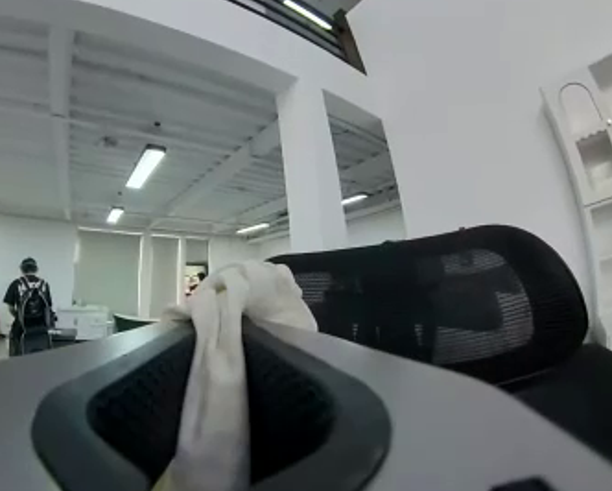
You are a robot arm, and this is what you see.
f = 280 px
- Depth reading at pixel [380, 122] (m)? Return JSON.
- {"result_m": 2.28}
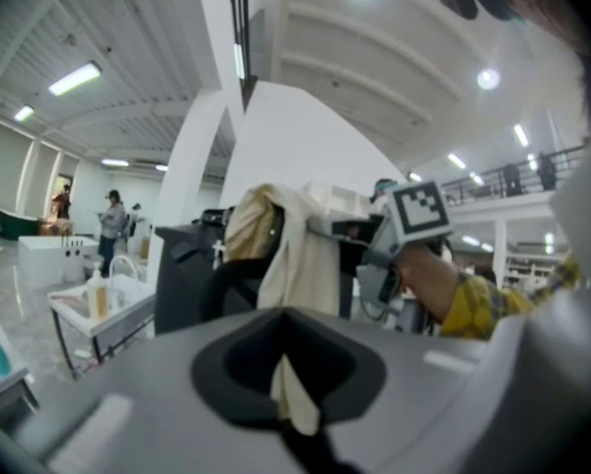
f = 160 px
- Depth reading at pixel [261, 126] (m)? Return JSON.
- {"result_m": 2.07}
